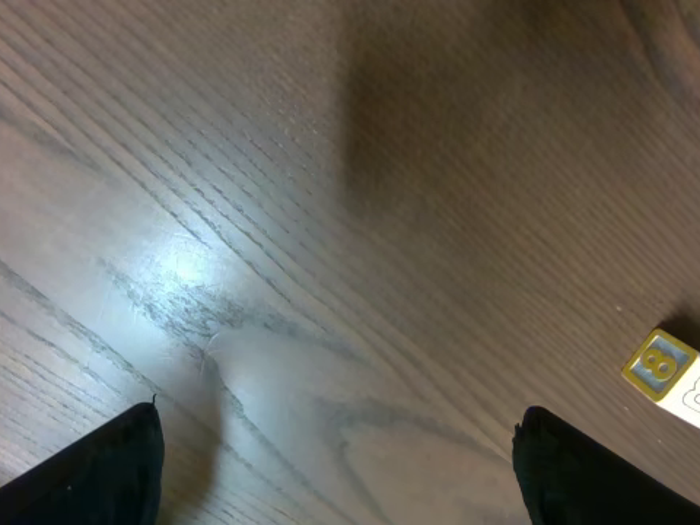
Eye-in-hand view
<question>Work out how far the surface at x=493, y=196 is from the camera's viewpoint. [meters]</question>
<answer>0.215</answer>
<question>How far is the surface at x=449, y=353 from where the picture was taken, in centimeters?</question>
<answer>23.5</answer>
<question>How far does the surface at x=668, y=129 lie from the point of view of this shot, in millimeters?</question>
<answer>212</answer>
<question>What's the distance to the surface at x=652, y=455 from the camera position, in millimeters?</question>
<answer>260</answer>
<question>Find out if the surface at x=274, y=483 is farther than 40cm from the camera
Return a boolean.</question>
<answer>false</answer>
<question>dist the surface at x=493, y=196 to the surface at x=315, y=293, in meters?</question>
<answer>0.093</answer>
